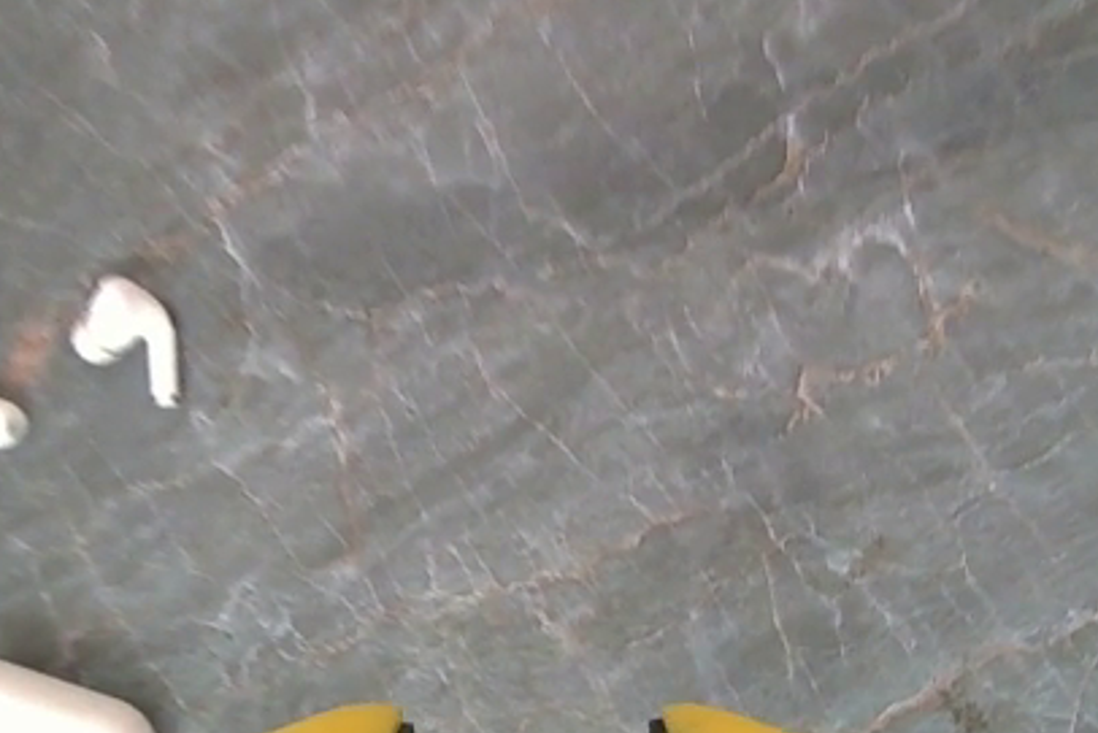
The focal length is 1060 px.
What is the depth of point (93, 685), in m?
0.257
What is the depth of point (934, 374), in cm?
22.6
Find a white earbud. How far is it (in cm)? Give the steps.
Location: (123, 317)
Edges: (87, 308), (178, 362)
Span in pixels = √((178 - 87)² + (362 - 308)²) = 106 px
Real span ≈ 2.5 cm
Depth = focal length · real span / span in pixels = 1060 · 2.5 / 106 = 25.0 cm
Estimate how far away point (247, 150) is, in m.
0.264
